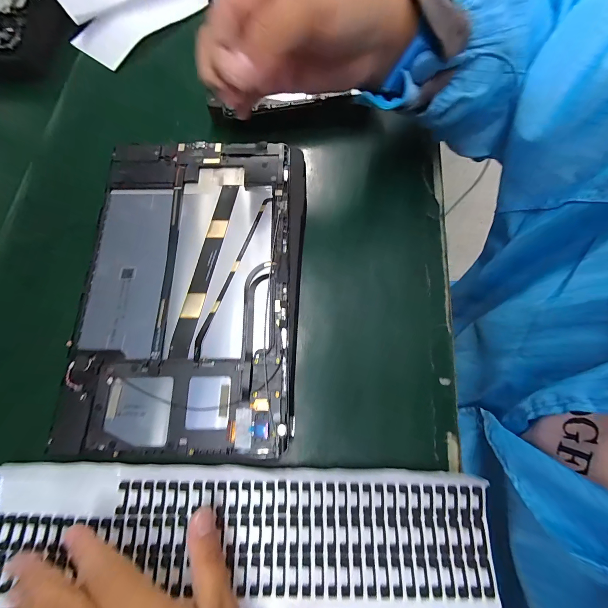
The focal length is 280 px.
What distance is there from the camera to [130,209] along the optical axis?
22.5cm

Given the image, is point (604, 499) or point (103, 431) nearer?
point (604, 499)

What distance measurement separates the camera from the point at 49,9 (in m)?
0.31

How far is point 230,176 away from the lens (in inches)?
9.20

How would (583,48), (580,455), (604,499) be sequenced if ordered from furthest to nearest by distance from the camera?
(583,48) → (580,455) → (604,499)

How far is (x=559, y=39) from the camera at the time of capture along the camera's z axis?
18.5 centimetres

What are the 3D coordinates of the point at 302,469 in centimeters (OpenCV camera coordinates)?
(-0.1, 10.9, 18.7)

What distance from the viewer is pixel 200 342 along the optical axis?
196 mm

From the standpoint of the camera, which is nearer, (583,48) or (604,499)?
(604,499)

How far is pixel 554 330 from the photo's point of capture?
0.555ft

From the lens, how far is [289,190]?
0.23 meters

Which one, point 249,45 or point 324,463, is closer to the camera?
point 249,45

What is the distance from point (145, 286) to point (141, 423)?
0.310 ft

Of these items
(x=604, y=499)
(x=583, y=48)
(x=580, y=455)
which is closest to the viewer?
(x=604, y=499)

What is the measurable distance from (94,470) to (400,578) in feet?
0.68

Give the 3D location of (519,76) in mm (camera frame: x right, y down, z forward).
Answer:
(143, -152, 189)

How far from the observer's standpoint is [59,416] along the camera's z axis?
180 millimetres

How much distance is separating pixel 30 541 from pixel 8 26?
1.580 ft

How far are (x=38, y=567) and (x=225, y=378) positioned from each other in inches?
5.57

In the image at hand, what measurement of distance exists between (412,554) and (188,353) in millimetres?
194

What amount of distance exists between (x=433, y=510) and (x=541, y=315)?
5.66 inches

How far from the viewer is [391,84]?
183mm

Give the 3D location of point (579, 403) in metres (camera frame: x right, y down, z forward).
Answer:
(0.137, 0.049, 0.141)
